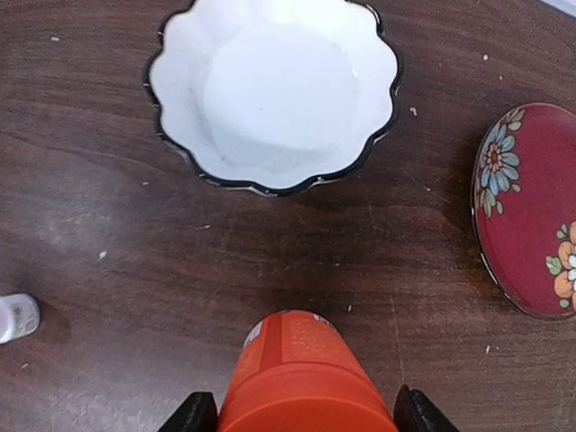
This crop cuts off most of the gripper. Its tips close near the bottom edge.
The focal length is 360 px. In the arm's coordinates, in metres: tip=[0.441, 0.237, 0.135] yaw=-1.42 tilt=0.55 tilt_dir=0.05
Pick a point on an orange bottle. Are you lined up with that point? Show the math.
Orange bottle: pixel (303, 412)
Going straight down, the gripper lands at: (306, 410)
Offset right in the picture ≈ -0.003 m
Offset up in the picture ≈ 0.009 m
Picture right, in the arm's axes = (cos(yaw), sin(yaw)) = (cos(-1.42), sin(-1.42)) = (0.150, -0.989)
Picture up, in the arm's axes = (-sin(yaw), cos(yaw)) = (0.989, 0.150)
Move = offset right * picture right + offset up * picture up = -0.003 * (0.150, -0.989) + 0.009 * (0.989, 0.150) = (0.008, 0.004) m
New position = tip + move = (0.441, 0.237) + (0.008, 0.004) = (0.449, 0.241) m
Length of the move = sqrt(0.008^2 + 0.004^2) = 0.009 m
Lined up (within 0.02 m)? 0.009 < 0.02, so yes
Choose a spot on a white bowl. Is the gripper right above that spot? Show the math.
White bowl: pixel (275, 75)
Going straight down, the gripper lands at: (306, 410)
Offset right in the picture ≈ -0.010 m
Offset up in the picture ≈ 0.160 m
Picture right, in the arm's axes = (cos(yaw), sin(yaw)) = (cos(-1.42), sin(-1.42)) = (0.150, -0.989)
Picture up, in the arm's axes = (-sin(yaw), cos(yaw)) = (0.989, 0.150)
Move = offset right * picture right + offset up * picture up = -0.010 * (0.150, -0.989) + 0.160 * (0.989, 0.150) = (0.157, 0.034) m
New position = tip + move = (0.441, 0.237) + (0.157, 0.034) = (0.598, 0.271) m
Length of the move = sqrt(0.157^2 + 0.034^2) = 0.161 m
Lined up (within 0.02 m)? 0.161 >= 0.02, so no
